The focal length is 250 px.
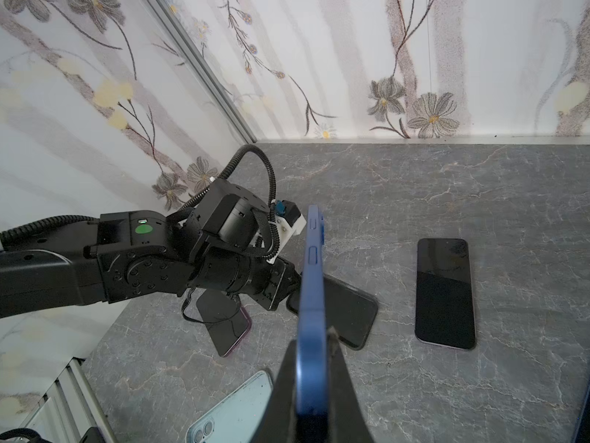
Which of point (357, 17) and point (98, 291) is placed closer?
point (98, 291)

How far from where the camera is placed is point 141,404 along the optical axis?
0.486m

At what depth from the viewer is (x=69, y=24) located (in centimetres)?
53.6

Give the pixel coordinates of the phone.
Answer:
[313,276]

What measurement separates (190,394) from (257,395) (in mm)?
135

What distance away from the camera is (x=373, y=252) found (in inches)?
16.82

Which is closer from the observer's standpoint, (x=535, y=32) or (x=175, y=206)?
(x=535, y=32)

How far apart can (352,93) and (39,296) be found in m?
0.588

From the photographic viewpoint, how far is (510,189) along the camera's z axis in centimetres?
37.4

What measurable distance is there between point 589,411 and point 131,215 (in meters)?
0.503

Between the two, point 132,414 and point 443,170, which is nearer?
point 443,170

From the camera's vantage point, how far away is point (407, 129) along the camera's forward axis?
0.554 m

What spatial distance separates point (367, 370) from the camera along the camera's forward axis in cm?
33.9

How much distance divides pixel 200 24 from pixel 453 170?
678 mm

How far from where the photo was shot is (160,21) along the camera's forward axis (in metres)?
0.643

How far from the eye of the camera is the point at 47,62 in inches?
20.77

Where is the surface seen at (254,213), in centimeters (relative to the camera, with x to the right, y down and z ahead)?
(-4.5, -0.9, 29.4)

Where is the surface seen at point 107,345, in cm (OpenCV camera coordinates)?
(-42.9, 26.6, 62.2)
